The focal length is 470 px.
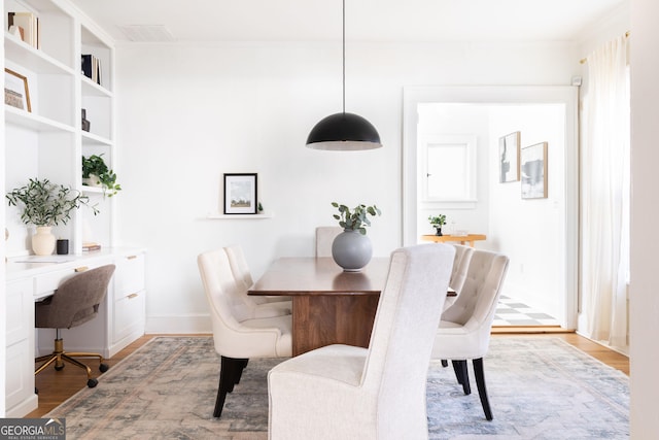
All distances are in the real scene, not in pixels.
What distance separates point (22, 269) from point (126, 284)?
131cm

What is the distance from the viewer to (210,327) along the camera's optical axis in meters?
4.41

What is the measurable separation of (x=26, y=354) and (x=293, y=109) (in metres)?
2.87

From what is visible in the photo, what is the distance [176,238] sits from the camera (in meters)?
4.43

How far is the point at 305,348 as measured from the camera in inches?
91.6

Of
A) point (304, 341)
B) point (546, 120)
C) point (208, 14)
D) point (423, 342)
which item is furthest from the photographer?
point (546, 120)

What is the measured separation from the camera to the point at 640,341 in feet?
4.24

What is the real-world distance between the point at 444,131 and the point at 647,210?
575cm

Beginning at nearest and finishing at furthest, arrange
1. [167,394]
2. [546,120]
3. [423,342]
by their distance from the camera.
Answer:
[423,342], [167,394], [546,120]

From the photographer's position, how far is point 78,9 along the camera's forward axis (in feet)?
12.2

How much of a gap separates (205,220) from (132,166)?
33.1 inches

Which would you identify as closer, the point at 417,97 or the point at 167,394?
the point at 167,394

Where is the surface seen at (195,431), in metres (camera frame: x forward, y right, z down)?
(2.35, -0.67, 1.05)

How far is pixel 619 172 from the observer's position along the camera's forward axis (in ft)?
12.3

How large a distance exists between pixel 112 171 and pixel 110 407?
2.34m

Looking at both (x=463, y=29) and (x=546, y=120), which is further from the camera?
(x=546, y=120)

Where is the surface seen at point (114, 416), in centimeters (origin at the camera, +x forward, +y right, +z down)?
(252, -114, 105)

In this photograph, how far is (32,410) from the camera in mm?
2637

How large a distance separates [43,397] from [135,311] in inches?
53.7

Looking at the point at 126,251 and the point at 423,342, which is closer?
the point at 423,342

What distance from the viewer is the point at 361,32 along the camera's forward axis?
420 centimetres

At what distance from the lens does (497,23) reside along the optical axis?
4004 millimetres

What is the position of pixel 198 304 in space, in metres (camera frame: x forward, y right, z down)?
(4.46, -1.24, 0.80)
